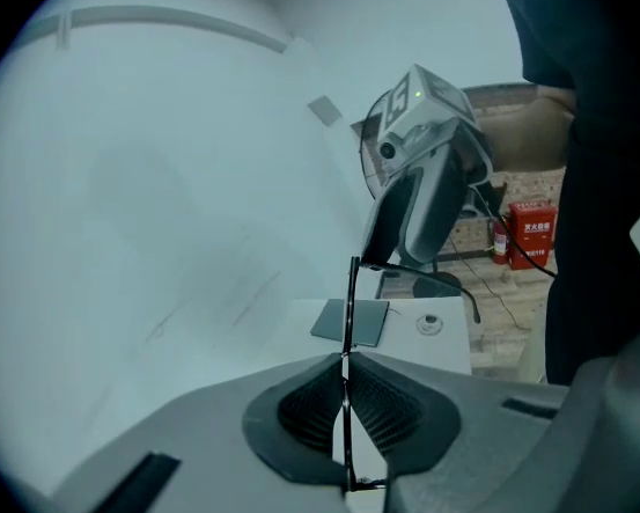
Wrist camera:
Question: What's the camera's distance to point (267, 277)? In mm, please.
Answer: about 617 millimetres

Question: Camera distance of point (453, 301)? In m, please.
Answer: about 0.355 metres

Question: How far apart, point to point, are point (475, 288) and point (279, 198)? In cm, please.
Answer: about 152.0 centimetres

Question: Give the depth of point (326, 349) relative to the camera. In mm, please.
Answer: about 422 millimetres

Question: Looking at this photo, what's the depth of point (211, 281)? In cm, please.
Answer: about 45.9 centimetres

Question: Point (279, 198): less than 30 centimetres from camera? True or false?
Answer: false

